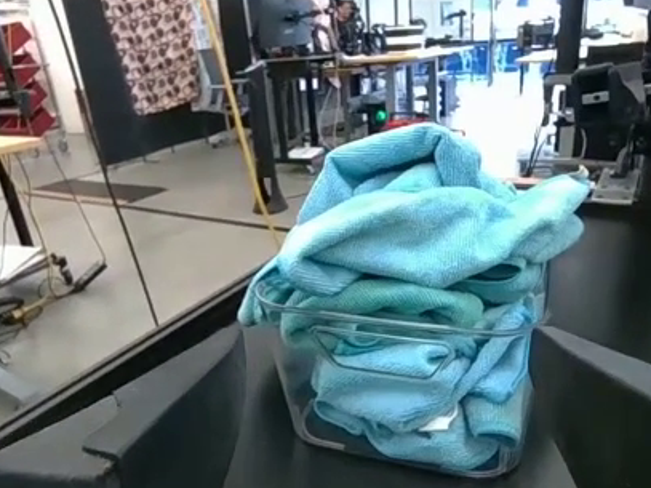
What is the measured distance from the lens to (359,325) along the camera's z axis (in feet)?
0.960

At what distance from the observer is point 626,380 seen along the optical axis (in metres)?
0.074

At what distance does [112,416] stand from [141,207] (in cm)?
432.0

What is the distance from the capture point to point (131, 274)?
289.9cm

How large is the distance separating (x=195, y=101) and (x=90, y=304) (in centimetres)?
277.0

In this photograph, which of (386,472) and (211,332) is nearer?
(386,472)

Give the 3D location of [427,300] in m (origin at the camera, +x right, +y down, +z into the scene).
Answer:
(0.059, 0.032, 0.293)

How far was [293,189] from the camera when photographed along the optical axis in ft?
14.095

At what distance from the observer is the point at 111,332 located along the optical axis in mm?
2297

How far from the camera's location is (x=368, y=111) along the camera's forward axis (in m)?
4.629

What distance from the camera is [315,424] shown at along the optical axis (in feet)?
1.093

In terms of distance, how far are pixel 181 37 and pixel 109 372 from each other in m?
4.799

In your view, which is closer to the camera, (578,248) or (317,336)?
(317,336)

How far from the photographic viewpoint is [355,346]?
0.300 meters

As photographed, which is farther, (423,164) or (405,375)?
(423,164)

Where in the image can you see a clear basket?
[304,392]

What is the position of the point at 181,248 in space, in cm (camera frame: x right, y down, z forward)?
(-88.2, 3.2, 320.9)

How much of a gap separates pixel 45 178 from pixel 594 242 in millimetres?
5062
